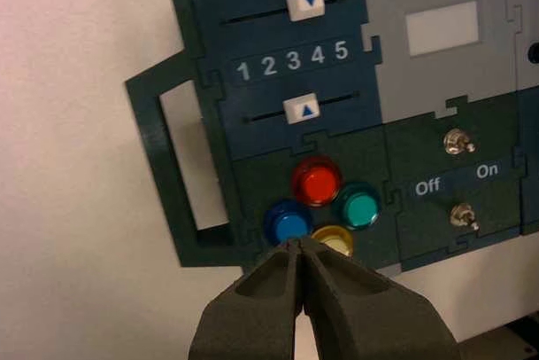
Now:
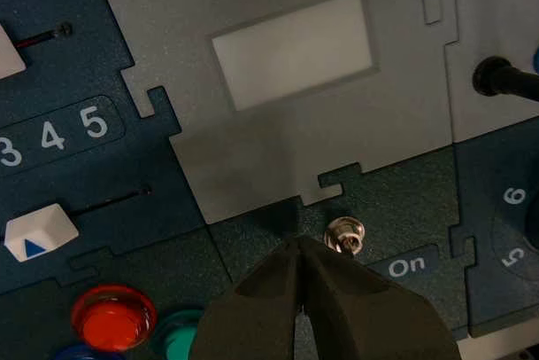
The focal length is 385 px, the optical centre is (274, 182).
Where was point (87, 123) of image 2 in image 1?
[337, 50]
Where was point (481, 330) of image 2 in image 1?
[528, 229]
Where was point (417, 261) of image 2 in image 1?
[493, 167]
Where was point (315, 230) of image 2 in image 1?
[438, 136]
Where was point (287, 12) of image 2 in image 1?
[443, 6]
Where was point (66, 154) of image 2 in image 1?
[322, 66]
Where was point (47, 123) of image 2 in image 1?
[318, 47]
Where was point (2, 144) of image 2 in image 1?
[292, 55]
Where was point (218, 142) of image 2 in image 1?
[399, 71]
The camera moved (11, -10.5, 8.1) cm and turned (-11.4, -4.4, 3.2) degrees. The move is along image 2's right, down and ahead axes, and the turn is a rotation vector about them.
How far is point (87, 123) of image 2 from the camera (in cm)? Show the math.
Same point in image 1: (337, 50)
Lens distortion: small
Corrected for the turn = (337, 50) rotated by (11.4, 4.4, -3.2) degrees = (365, -51)
Shift in x = 365 - 87 = 278 px
Pixels from centre = 365 - 274 = 91 px
Depth = (focal length * move right - pixels from centre * move ahead) / shift = (385 * 11 - 91 * 8.1) / 278 = (4235 - 737.1) / 278 = 3497.9 / 278 = 12.6 cm
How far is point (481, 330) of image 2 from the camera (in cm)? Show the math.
Same point in image 1: (528, 229)
Lens distortion: small
Corrected for the turn = (528, 229) rotated by (11.4, 4.4, -3.2) degrees = (573, 137)
Shift in y = 137 - 330 = -193 px
Pixels from centre = 137 - 182 = -45 px
Depth = (focal length * move down - pixels from centre * move ahead) / shift = (385 * (-10.5) - (-45) * 8.1) / (-193) = (-4042.5 - (-364.5)) / (-193) = -3678 / (-193) = 19.1 cm
